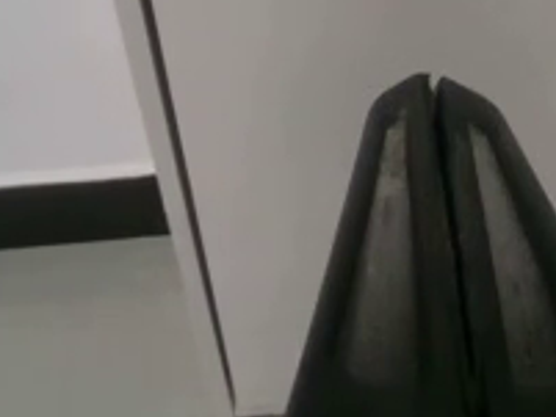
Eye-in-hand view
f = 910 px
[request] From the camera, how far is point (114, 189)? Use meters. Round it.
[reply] Around 0.81 m.
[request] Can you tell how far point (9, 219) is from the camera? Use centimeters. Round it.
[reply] Point (9, 219) sits about 83 cm away.
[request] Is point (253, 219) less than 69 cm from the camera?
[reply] Yes
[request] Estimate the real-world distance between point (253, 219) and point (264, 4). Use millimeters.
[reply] Close to 118 mm.
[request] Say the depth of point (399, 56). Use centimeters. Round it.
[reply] About 35 cm from the camera.
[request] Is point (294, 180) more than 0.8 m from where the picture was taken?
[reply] No
